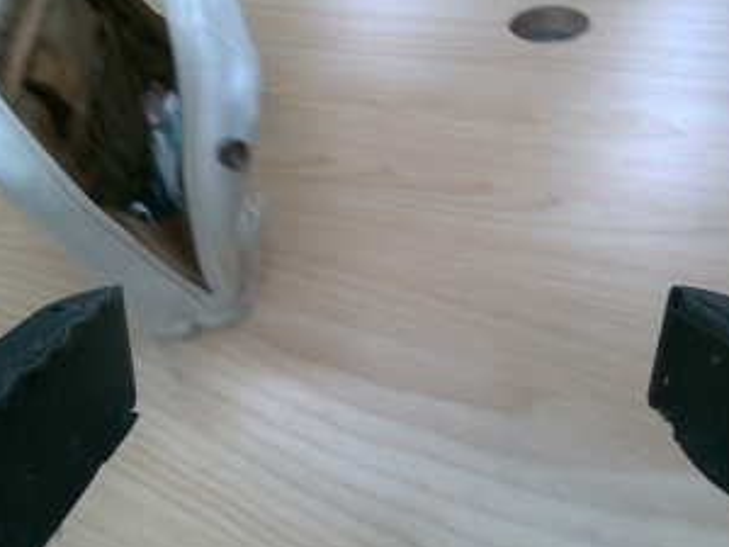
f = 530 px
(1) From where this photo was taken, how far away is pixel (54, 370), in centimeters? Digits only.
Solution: 6.7
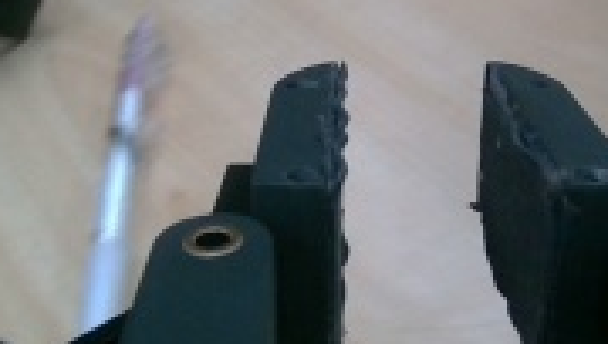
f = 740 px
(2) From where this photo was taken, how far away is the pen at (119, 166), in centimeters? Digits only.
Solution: 23.1
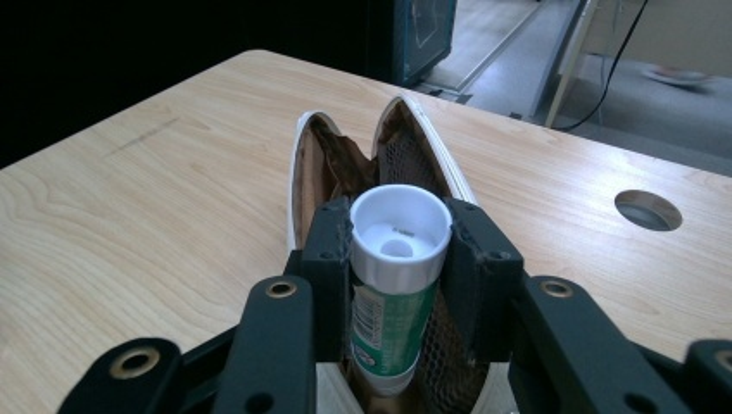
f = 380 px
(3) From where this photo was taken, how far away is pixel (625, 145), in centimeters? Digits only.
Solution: 138.6
